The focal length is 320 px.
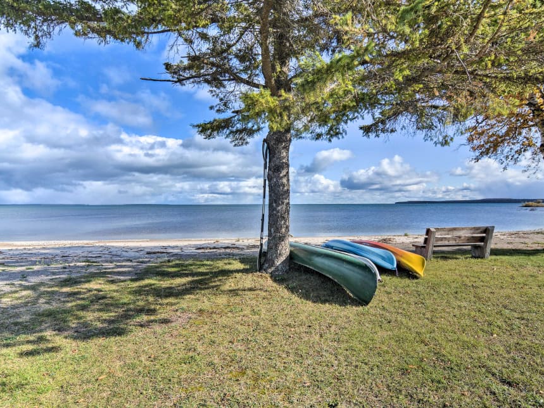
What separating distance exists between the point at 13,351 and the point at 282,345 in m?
3.16

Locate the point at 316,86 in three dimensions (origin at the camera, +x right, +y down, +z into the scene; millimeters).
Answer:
(660, -1751, 4760)

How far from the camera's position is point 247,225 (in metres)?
38.0

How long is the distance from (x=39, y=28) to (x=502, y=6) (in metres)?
7.93

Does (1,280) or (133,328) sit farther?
(1,280)

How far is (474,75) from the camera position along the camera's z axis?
5.90 meters

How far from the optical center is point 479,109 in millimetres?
6906

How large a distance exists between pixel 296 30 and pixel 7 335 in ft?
21.3

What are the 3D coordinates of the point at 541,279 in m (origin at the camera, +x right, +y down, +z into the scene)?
(5.26, 1.47, 6.22)

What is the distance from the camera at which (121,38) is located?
5.64 meters

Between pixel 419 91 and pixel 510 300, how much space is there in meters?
4.34

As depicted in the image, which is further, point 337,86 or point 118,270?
point 118,270

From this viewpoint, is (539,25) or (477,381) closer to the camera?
(477,381)

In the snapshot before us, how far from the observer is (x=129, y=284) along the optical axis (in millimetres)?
6449

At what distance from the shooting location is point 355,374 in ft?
10.5

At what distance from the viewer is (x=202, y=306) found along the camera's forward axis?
204 inches

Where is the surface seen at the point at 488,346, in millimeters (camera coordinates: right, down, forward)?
(2506, 1646, 3690)

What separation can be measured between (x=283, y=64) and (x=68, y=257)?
374 inches

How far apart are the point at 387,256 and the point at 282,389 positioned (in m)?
4.66

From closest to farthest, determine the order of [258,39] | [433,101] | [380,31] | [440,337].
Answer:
[440,337] → [380,31] → [258,39] → [433,101]

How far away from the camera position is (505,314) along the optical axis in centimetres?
458

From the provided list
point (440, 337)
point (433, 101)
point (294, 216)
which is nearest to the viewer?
point (440, 337)

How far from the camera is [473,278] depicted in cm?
639
